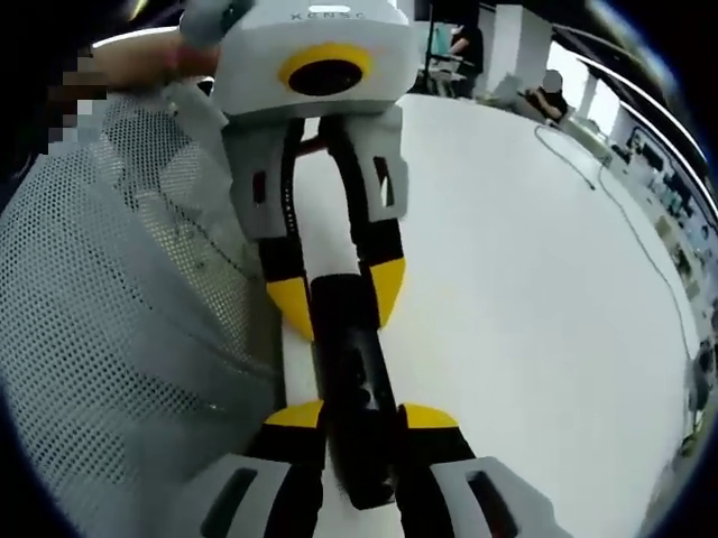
Of the spot at pixel (486, 215) and the spot at pixel (233, 206), the shallower in depth is the spot at pixel (233, 206).
Of the spot at pixel (537, 425) and the spot at pixel (223, 130), the shallower in depth is the spot at pixel (223, 130).
Of the spot at pixel (410, 359) and the spot at pixel (480, 233), the shallower in depth is the spot at pixel (410, 359).
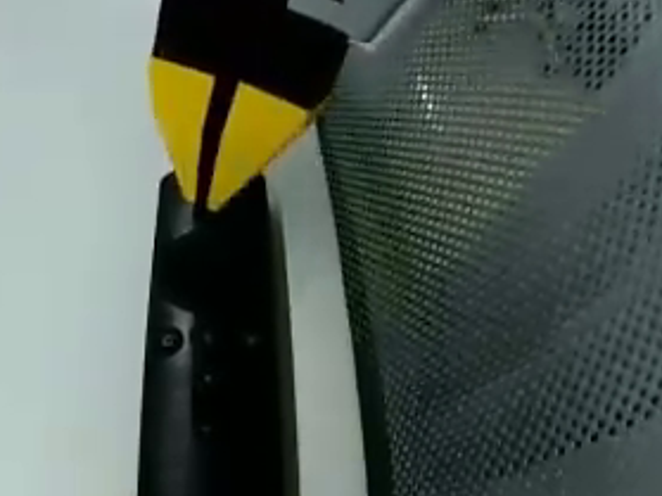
Of the spot at pixel (252, 167) and the spot at pixel (36, 126), the shallower in depth is the spot at pixel (252, 167).
Of the spot at pixel (293, 172) and the spot at pixel (207, 233), the shallower in depth is the spot at pixel (207, 233).
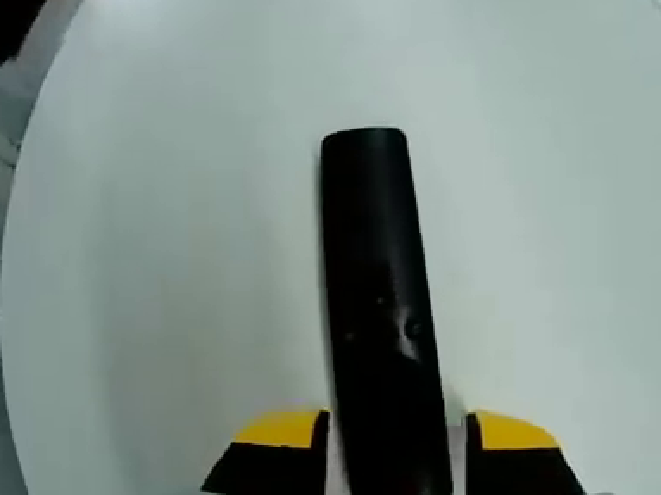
Of the spot at pixel (572, 404) and the spot at pixel (138, 264), the shallower in depth is the spot at pixel (572, 404).
Of the spot at pixel (556, 430) and the spot at pixel (437, 125), the shallower in depth is the spot at pixel (556, 430).
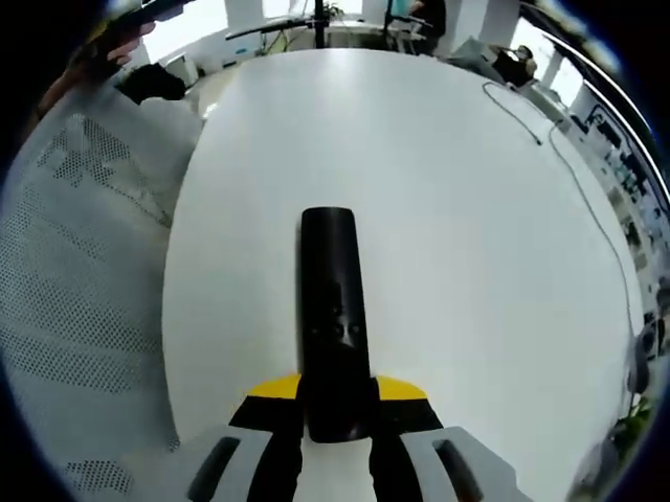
Of the spot at pixel (512, 215) and the spot at pixel (196, 332), the shallower in depth is the spot at pixel (196, 332).
Of the spot at pixel (491, 299) and the spot at pixel (193, 159), the shallower in depth is the spot at pixel (491, 299).
